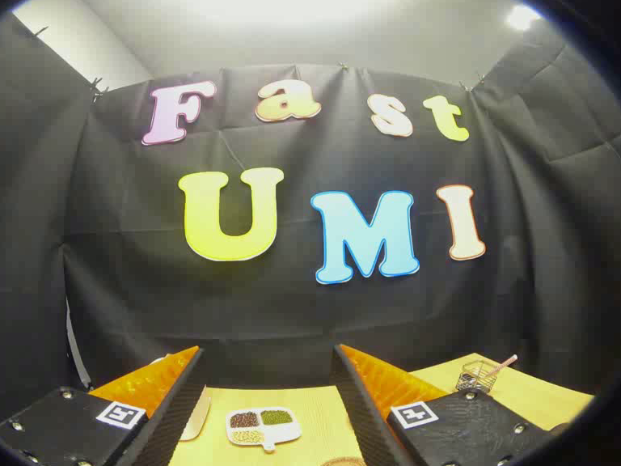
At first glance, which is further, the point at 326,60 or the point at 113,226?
the point at 326,60

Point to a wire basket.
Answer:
(477, 376)

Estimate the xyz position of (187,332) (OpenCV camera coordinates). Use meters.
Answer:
(-0.334, 0.320, 0.633)

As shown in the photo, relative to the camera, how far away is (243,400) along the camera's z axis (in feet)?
1.654

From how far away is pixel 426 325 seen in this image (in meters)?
0.734

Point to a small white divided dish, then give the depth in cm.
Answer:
(264, 427), 37.5 cm

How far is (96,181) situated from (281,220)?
652 mm

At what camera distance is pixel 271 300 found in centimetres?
68.2

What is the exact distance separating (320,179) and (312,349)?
56.0cm

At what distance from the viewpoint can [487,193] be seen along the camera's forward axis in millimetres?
876

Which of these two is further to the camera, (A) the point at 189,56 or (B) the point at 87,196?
(A) the point at 189,56

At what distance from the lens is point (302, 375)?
2.144 feet

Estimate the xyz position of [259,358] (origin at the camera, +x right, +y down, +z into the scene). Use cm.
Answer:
(-13.2, 39.9, 64.7)

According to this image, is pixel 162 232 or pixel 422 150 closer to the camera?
pixel 162 232

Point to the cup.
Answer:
(194, 421)

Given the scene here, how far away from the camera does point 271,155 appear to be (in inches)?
30.22

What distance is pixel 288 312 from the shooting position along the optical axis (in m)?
0.682

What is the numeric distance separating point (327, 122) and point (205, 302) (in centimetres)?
74.6

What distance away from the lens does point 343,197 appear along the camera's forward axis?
0.763 meters

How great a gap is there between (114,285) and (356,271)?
2.357ft
